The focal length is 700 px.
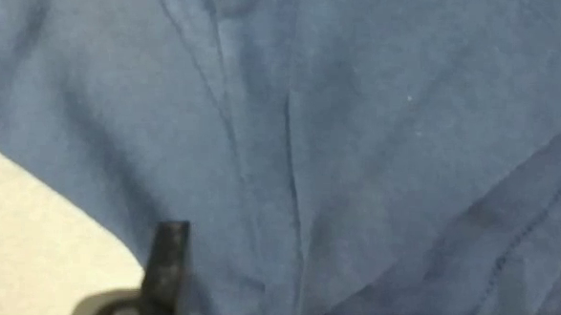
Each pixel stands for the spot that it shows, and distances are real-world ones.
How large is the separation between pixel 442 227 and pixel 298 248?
53 millimetres

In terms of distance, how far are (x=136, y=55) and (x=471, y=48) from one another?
111 mm

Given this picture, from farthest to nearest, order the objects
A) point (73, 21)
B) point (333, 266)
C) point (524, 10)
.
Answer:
1. point (73, 21)
2. point (333, 266)
3. point (524, 10)

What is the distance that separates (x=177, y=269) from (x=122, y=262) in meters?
0.137

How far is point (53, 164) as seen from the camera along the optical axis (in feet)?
0.809

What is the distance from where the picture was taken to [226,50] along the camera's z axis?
0.740 feet

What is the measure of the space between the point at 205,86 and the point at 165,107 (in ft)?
0.054

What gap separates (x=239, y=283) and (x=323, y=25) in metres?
0.099

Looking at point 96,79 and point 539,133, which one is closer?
point 539,133

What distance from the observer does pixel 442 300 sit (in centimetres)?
20.9

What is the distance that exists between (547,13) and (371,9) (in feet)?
0.145

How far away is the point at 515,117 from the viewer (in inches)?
7.35

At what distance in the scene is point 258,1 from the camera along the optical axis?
0.222 meters

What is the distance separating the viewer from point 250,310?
0.817ft

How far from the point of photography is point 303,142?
208 millimetres

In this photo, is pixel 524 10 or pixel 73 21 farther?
pixel 73 21

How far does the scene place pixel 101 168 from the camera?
24.5 cm

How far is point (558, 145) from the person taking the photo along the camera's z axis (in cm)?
19.6

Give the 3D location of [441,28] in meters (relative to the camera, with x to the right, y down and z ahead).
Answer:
(0.042, -0.034, 0.187)

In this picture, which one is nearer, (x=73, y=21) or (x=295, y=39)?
(x=295, y=39)

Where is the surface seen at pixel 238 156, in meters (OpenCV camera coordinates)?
(-0.014, 0.000, 0.233)

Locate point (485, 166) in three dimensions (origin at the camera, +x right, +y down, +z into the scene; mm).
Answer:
(55, 2, 190)

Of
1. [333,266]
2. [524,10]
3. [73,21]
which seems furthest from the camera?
[73,21]
